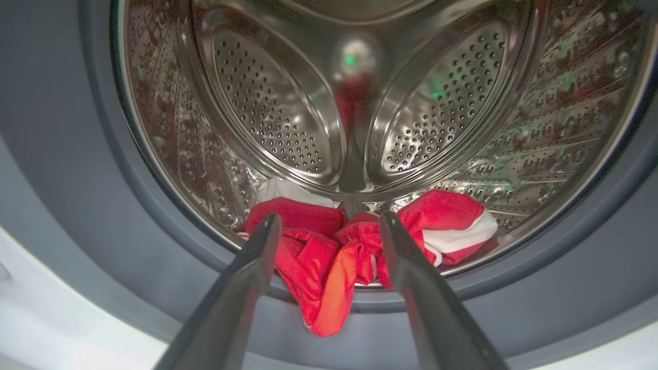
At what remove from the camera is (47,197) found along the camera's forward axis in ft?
0.345

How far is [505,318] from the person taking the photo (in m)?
0.160

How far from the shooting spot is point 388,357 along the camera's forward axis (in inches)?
7.54

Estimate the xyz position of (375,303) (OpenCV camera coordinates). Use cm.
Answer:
(4.2, 11.2, 22.3)

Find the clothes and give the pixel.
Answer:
(329, 252)

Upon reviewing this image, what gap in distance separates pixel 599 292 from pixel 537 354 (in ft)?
0.165

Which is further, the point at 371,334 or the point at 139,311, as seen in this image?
the point at 371,334

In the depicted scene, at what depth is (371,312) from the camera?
221mm

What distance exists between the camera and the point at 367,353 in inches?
7.65

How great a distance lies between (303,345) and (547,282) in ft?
0.578

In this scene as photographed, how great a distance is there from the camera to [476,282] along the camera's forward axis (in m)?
0.187

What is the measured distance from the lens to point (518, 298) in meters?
0.159

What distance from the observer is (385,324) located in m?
0.211

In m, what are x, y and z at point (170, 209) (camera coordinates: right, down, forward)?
(-0.124, 0.024, 0.196)

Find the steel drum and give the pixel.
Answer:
[354,113]

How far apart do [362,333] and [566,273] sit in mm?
148

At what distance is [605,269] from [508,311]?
6.2 cm
